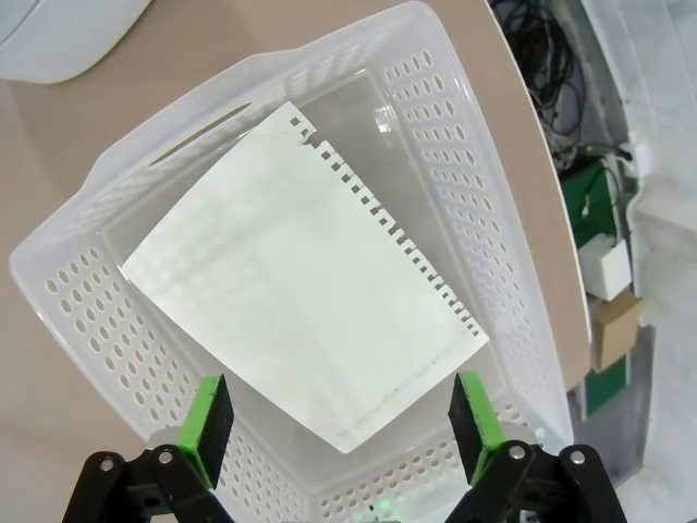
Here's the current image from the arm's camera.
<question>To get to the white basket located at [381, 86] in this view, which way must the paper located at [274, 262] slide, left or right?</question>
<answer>right</answer>
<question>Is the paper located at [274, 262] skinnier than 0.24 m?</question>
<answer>yes</answer>
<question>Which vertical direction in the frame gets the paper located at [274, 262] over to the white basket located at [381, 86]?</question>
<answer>up</answer>
